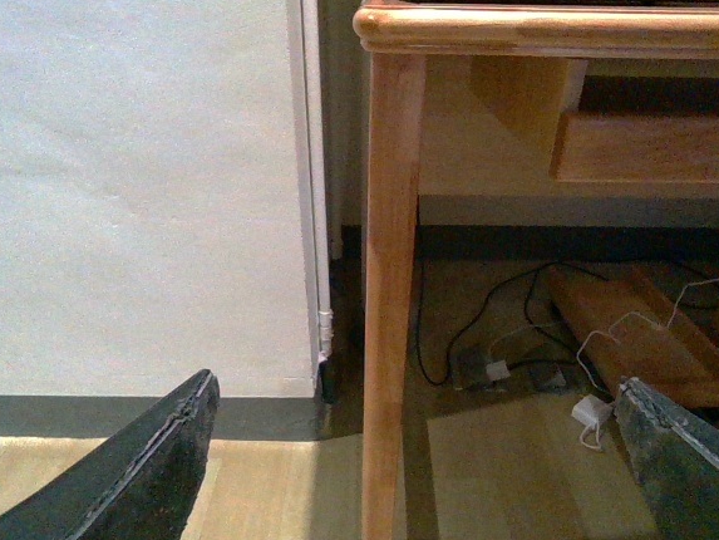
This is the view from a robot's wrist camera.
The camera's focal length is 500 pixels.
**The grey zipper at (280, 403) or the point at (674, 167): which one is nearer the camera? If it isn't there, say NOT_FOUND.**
NOT_FOUND

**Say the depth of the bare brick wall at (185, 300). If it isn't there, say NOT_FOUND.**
NOT_FOUND

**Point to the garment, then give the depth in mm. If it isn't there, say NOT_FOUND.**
NOT_FOUND

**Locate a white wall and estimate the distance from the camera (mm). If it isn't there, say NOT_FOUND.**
(134, 180), 702 mm

